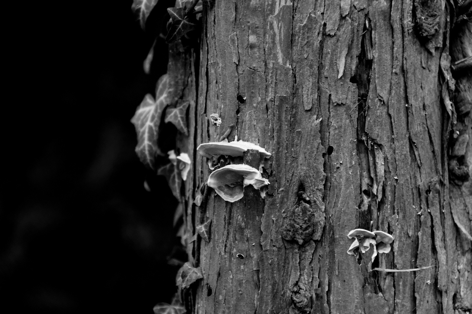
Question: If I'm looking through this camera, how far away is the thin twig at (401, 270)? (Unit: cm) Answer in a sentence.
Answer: The z-distance from the camera to the thin twig at (401, 270) is 29.9 cm.

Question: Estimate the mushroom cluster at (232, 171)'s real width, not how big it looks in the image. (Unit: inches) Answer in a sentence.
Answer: To grasp the mushroom cluster at (232, 171), the gripper must open about 2.2 in.

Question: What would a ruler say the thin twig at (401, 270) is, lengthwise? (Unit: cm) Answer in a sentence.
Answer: The true length of the thin twig at (401, 270), not its pixel size, is 4.2 cm.

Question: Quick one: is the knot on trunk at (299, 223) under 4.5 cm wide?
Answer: yes

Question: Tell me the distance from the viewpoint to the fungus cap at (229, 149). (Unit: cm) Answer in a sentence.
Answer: The distance from the camera to the fungus cap at (229, 149) is 29.7 cm.

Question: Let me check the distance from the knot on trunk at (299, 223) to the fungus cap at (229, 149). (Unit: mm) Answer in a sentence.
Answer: The knot on trunk at (299, 223) and the fungus cap at (229, 149) sit about 70 mm from each other.

